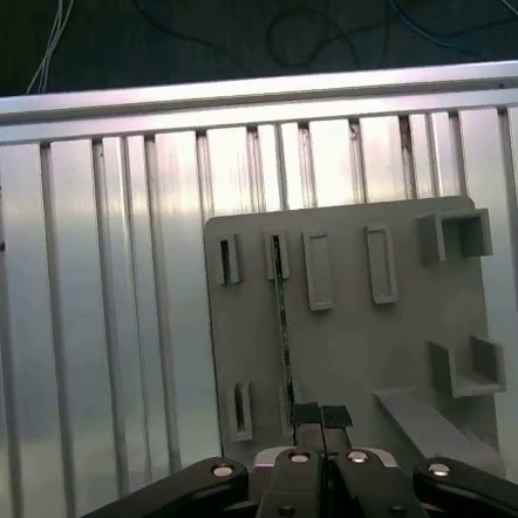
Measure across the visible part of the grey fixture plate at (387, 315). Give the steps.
True span ≈ 20.6 cm
Edges: (213, 348), (485, 325)
Span in pixels = √((485 − 213)² + (348 − 325)²) = 273 px
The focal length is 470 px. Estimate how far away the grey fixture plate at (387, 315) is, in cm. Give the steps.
Distance = focal length × true span / span in pixels = 470 × 20.6 / 273 = 35.5 cm
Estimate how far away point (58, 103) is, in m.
0.352
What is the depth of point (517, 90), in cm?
36.6
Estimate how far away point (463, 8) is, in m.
1.229
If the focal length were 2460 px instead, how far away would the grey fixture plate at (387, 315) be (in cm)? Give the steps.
Distance = focal length × true span / span in pixels = 2460 × 20.6 / 273 = 185.6 cm
